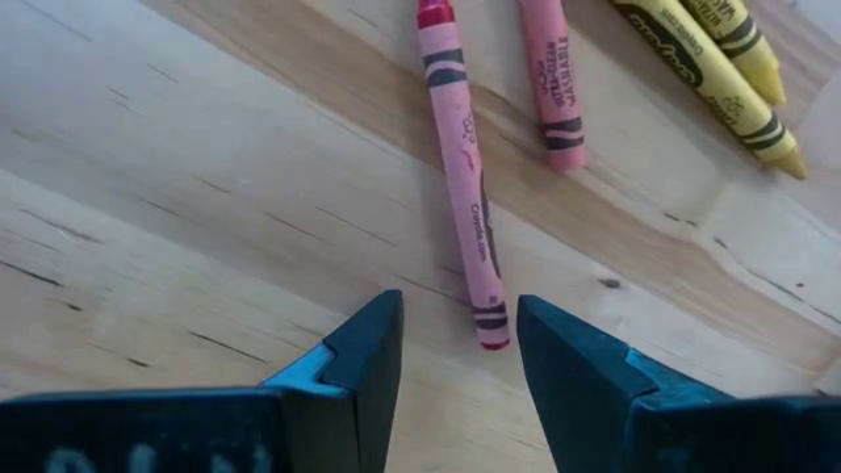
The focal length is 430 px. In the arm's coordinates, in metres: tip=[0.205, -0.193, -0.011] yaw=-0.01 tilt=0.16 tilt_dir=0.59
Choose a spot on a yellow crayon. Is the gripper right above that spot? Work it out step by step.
Yellow crayon: at (764, 138)
Spot straight below the gripper: (469, 309)
Offset right in the image ~ 0.076 m
Offset up in the image ~ 0.043 m
Image right, in the arm's axes = (cos(yaw), sin(yaw)) = (cos(-0.01), sin(-0.01)) = (1.000, -0.010)
Image up, in the arm's axes = (-sin(yaw), cos(yaw)) = (0.010, 1.000)
Move = offset right * image right + offset up * image up = 0.076 * (1.000, -0.010) + 0.043 * (0.010, 1.000) = (0.076, 0.042) m
Goal = tip + move = (0.205, -0.193) + (0.076, 0.042) = (0.281, -0.151) m
Length of the move = sqrt(0.076**2 + 0.042**2) = 0.087 m
Lined up (within 0.02 m)? 0.087 >= 0.02, so no
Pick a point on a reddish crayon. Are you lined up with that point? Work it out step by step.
Reddish crayon: at (442, 38)
Spot straight below the gripper: (469, 309)
Offset right in the image ~ -0.009 m
Offset up in the image ~ 0.063 m
Image right, in the arm's axes = (cos(yaw), sin(yaw)) = (cos(-0.01), sin(-0.01)) = (1.000, -0.010)
Image up, in the arm's axes = (-sin(yaw), cos(yaw)) = (0.010, 1.000)
Move = offset right * image right + offset up * image up = -0.009 * (1.000, -0.010) + 0.063 * (0.010, 1.000) = (-0.008, 0.063) m
Goal = tip + move = (0.205, -0.193) + (-0.008, 0.063) = (0.197, -0.130) m
Length of the move = sqrt((-0.008)**2 + 0.063**2) = 0.064 m
Lined up (within 0.02 m)? 0.064 >= 0.02, so no
